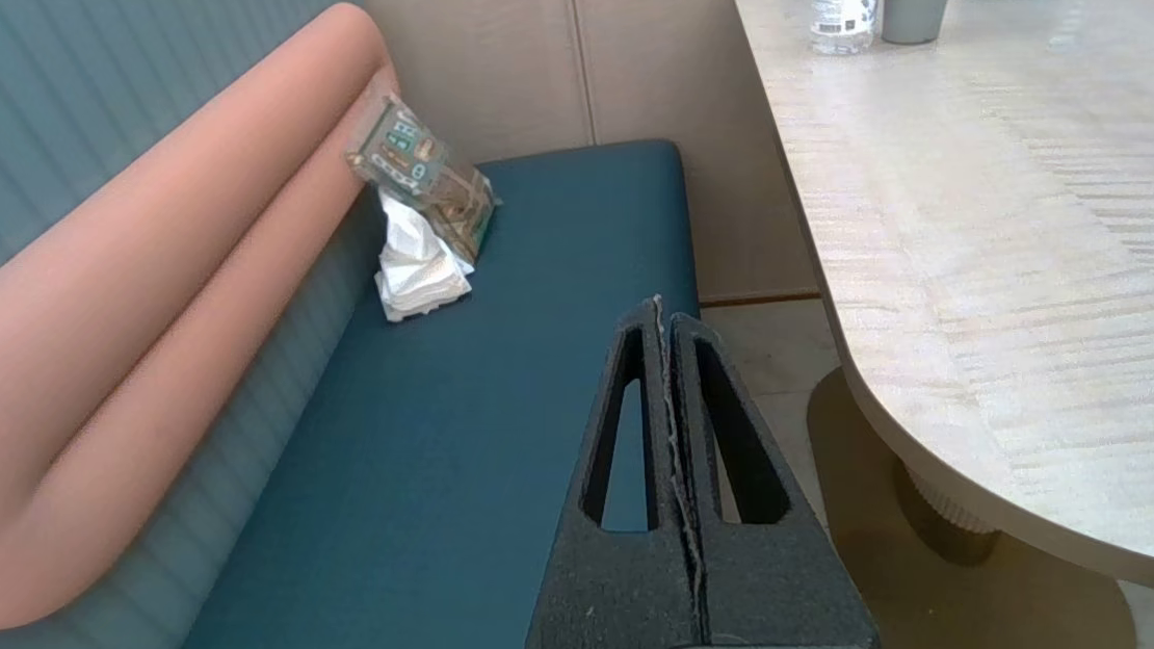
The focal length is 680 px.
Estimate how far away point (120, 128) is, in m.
0.612
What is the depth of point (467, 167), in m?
1.134
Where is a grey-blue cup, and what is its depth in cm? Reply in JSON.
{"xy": [909, 24], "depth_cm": 73.7}
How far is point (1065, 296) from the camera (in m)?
0.395
